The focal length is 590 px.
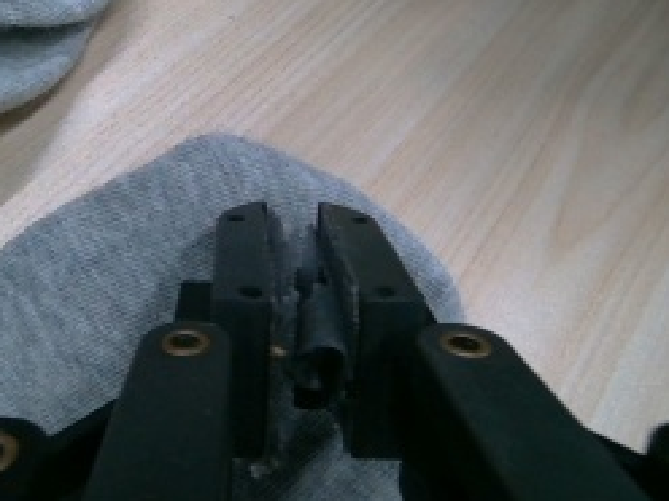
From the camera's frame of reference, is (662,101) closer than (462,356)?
No

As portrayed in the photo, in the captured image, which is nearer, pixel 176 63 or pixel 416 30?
pixel 176 63

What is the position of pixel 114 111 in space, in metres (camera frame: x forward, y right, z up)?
(0.128, -0.051, 0.032)

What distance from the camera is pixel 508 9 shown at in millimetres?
180

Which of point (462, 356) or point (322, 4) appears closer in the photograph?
point (462, 356)

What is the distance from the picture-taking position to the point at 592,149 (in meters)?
0.161

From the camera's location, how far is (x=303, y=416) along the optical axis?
8.4 centimetres

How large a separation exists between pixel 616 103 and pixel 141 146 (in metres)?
0.129

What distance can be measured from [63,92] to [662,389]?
0.145 meters

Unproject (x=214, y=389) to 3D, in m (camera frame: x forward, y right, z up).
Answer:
(0.059, -0.012, -0.014)

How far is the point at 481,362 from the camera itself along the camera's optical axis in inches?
2.58

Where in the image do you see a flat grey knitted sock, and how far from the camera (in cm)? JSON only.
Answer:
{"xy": [76, 294], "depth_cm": 8.9}

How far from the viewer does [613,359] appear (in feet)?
0.439

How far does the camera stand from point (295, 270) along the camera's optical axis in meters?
0.092

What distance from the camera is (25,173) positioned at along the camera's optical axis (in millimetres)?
115

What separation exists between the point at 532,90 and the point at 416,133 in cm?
4.0

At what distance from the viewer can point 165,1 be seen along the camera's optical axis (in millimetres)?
148

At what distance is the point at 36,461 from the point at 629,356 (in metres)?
0.122
